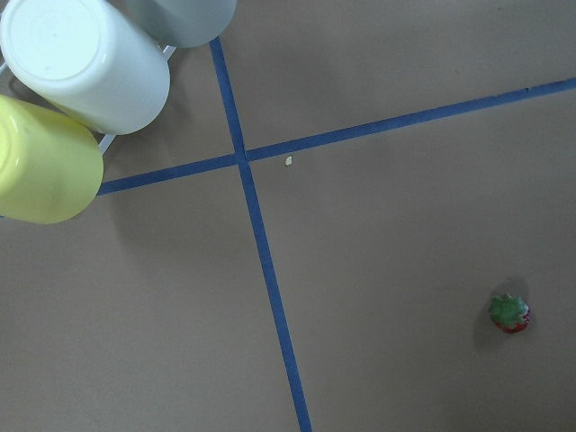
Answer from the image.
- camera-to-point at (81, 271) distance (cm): 35.2
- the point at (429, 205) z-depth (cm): 37.0
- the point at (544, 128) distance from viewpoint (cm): 37.7
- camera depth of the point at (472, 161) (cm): 37.3
